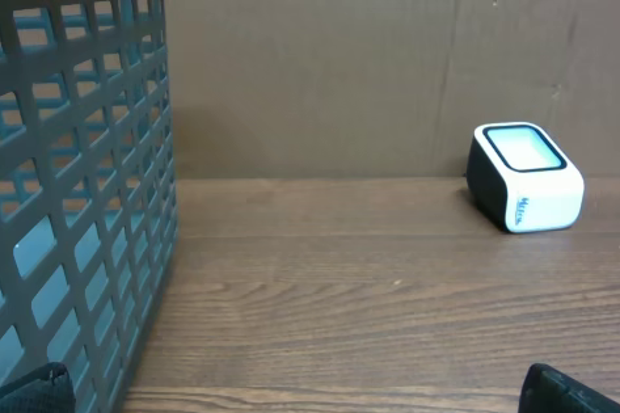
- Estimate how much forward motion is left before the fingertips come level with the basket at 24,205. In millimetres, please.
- 69 millimetres
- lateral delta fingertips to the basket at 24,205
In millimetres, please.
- left 94 millimetres
